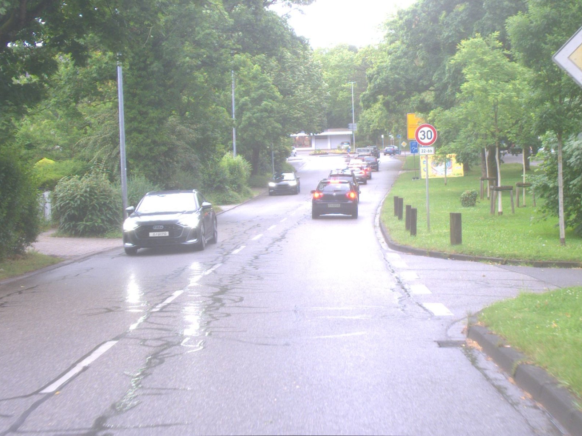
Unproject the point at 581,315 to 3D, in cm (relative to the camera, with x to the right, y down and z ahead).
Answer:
(295, 99, 1264)

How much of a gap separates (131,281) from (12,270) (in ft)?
12.9

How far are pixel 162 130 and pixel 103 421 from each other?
37415mm

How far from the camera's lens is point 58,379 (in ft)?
32.5

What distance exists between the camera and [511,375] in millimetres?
9990

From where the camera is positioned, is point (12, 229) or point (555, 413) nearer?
point (555, 413)

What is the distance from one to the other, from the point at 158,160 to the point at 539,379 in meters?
37.0

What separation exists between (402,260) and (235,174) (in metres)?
44.2

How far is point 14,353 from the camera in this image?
11724mm

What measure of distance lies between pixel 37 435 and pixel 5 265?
1689cm

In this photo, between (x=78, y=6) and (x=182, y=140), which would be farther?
(x=182, y=140)

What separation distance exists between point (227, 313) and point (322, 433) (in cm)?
700

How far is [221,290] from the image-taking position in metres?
18.0

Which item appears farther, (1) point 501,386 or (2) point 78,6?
(2) point 78,6

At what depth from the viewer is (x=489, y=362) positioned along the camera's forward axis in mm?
10892

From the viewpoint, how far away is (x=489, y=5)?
7168cm

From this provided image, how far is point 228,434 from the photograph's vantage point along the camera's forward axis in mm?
7722

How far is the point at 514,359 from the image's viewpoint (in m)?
10.5

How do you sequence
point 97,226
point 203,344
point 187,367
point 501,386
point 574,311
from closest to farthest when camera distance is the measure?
1. point 501,386
2. point 187,367
3. point 203,344
4. point 574,311
5. point 97,226

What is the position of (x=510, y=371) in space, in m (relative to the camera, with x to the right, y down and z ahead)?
(1.83, 1.27, 10.37)

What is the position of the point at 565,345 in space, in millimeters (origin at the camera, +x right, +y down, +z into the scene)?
(2252, 1041, 10234)

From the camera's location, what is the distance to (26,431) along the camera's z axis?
770cm

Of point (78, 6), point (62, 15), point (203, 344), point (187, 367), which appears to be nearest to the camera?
point (187, 367)
